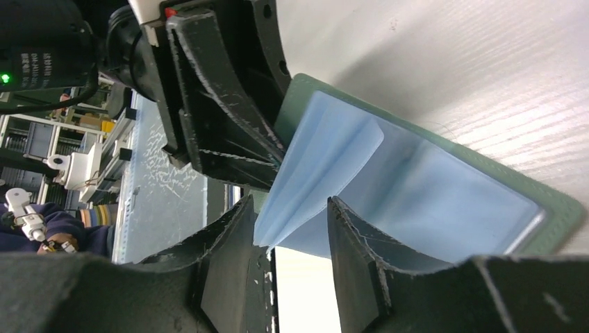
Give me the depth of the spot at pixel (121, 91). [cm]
193.9 centimeters.

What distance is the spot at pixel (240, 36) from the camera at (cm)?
16.7 centimeters.

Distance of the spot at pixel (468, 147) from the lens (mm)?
155 millimeters.

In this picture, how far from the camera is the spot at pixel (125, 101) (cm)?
187.9 centimeters.

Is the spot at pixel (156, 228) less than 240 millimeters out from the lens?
Nope.

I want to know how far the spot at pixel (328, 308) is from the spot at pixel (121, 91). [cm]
215.9 centimeters.

